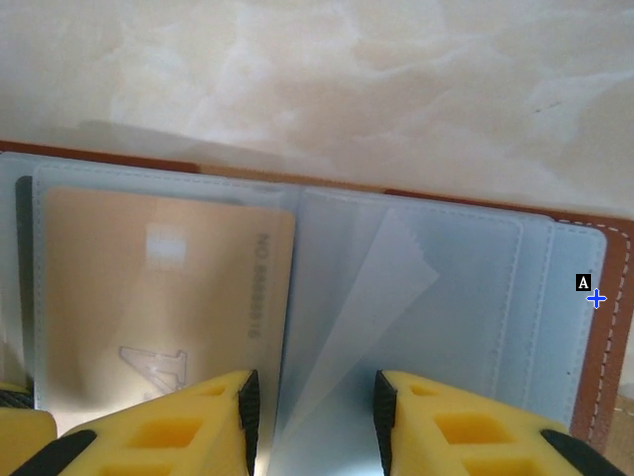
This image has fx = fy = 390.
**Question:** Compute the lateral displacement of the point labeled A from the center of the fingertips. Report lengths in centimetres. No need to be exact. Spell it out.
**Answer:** Right six centimetres

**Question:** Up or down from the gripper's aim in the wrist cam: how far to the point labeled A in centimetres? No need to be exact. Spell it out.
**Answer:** Up three centimetres

